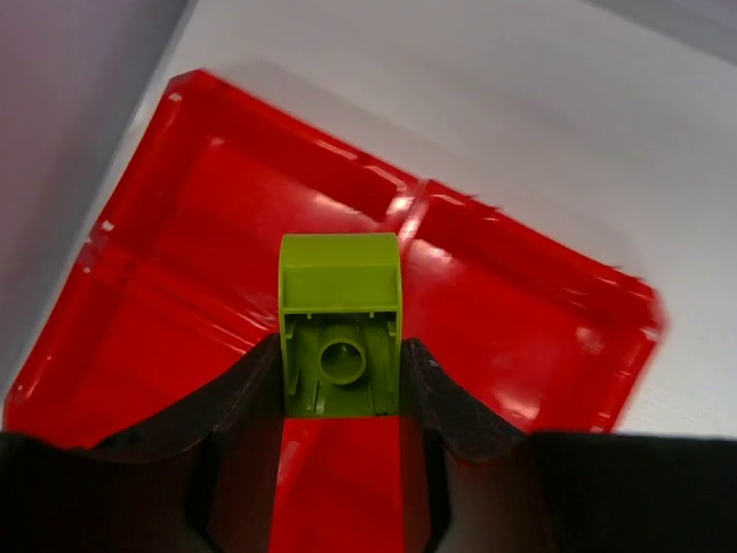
Question: distance the point at (239,303) and the lime green lego at (339,322)
[a] 22 cm
[b] 11 cm
Answer: [a] 22 cm

Question: distance from camera to the red tray at (527,309)?
[a] 124 cm
[b] 66 cm
[c] 35 cm
[d] 18 cm
Answer: [c] 35 cm

Question: Measure how far the point at (444,38) and the red tray at (527,309) are from each other.
[a] 21 cm
[b] 39 cm
Answer: [a] 21 cm

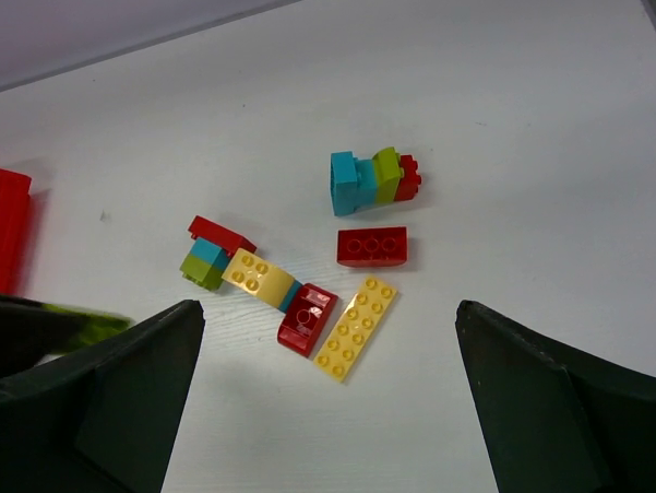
Question: distance the point at (591,308) and the loose bricks at (356,328)
[a] 19 cm
[b] 13 cm
Answer: [a] 19 cm

Question: distance from camera to the point at (582,365)?
[a] 31 cm
[b] 9 cm
[c] 16 cm
Answer: [b] 9 cm

Question: Measure how far the point at (438,165) and the point at (98,406) are from each other.
[a] 38 cm
[b] 64 cm
Answer: [a] 38 cm

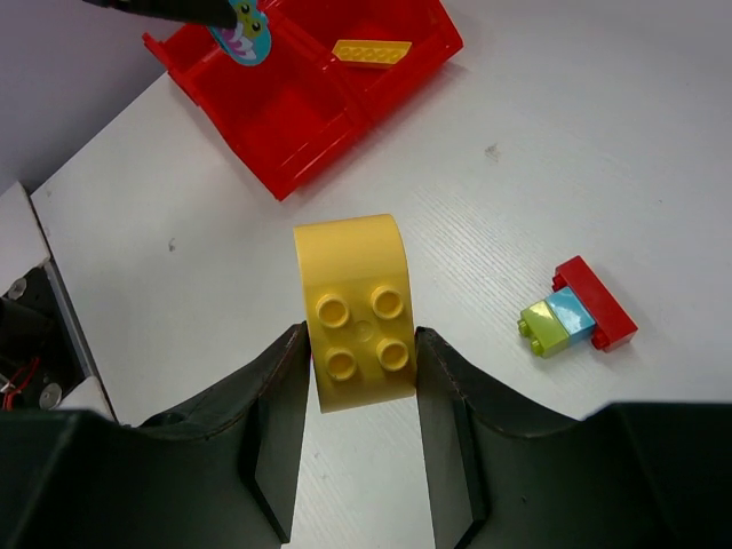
Question: distance the point at (328,143) and the blue brick at (570,311)
[a] 56 cm
[b] 27 cm
[c] 13 cm
Answer: [b] 27 cm

Question: distance from camera to the point at (387,187)?
[a] 16 cm
[b] 26 cm
[c] 44 cm
Answer: [c] 44 cm

Question: Measure how far the red brick at (595,303) and the green brick at (541,326) are from each other.
[a] 2 cm
[b] 4 cm
Answer: [b] 4 cm

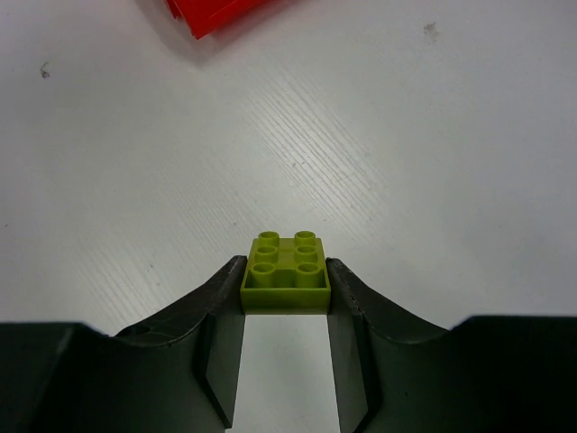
Question: distance the point at (96,78) and the point at (234,128)
[a] 14 cm
[b] 24 cm
[c] 39 cm
[d] 8 cm
Answer: [a] 14 cm

Question: distance from camera to the lime green brick at (285,287)?
[a] 13 cm
[b] 6 cm
Answer: [a] 13 cm

Question: Measure how far the lime green brick at (285,287) and the point at (33,230) are from each other.
[a] 42 cm
[b] 26 cm
Answer: [b] 26 cm

